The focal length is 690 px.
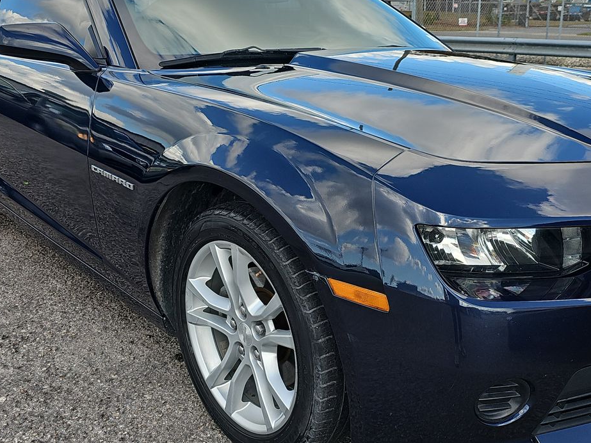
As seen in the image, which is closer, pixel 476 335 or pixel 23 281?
pixel 476 335

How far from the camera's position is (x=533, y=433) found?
60.9 inches

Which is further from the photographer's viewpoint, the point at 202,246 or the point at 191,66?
the point at 191,66

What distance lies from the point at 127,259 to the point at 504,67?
1.54 metres

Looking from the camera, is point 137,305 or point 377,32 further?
point 377,32

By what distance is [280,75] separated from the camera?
7.54ft

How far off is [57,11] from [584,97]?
2.14m

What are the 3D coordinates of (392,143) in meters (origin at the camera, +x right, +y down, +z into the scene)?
(0.24, -0.19, 1.64)

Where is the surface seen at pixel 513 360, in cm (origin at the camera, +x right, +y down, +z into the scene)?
(47, 30, 144)

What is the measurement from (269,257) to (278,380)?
372 mm

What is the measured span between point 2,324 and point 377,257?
1998 mm

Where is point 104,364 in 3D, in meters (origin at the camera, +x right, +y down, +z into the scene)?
(-0.69, 0.52, 2.59)

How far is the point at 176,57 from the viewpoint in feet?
8.10

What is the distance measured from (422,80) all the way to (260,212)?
75cm

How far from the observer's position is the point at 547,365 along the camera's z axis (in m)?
1.46

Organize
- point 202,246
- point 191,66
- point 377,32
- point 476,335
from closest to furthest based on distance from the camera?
point 476,335 < point 202,246 < point 191,66 < point 377,32

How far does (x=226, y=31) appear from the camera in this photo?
266 cm

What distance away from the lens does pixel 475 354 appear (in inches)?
56.7

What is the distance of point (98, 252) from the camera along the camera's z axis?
259 centimetres

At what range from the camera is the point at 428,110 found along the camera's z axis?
187 cm

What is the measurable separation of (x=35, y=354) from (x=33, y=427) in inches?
20.1

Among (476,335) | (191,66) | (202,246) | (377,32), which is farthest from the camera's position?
(377,32)

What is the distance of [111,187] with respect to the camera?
2362 millimetres
